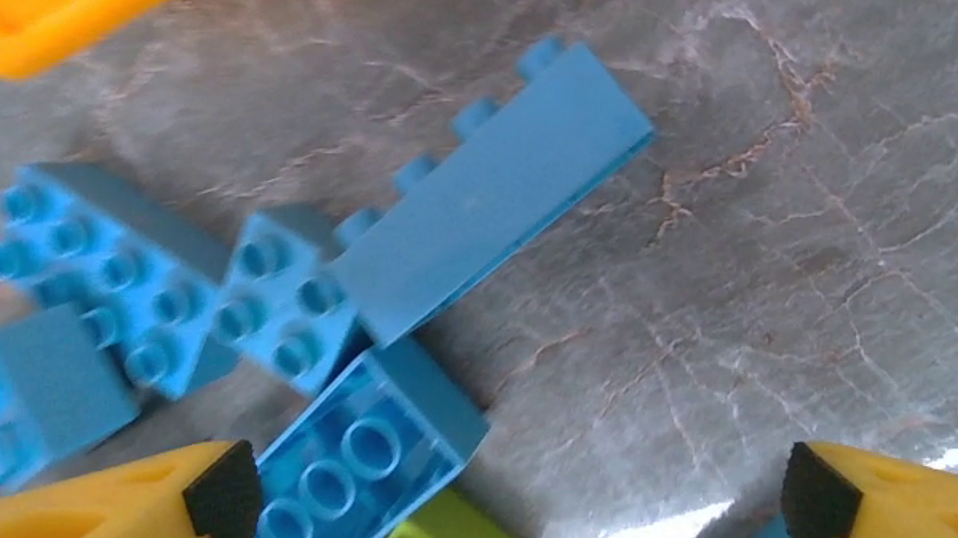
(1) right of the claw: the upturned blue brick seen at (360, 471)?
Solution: no
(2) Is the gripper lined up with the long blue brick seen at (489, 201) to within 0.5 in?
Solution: no
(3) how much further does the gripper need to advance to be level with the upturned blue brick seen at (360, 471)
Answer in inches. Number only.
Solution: 1.2
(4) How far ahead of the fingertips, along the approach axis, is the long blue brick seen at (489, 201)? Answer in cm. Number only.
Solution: 3.4
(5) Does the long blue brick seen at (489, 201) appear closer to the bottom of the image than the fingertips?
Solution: no
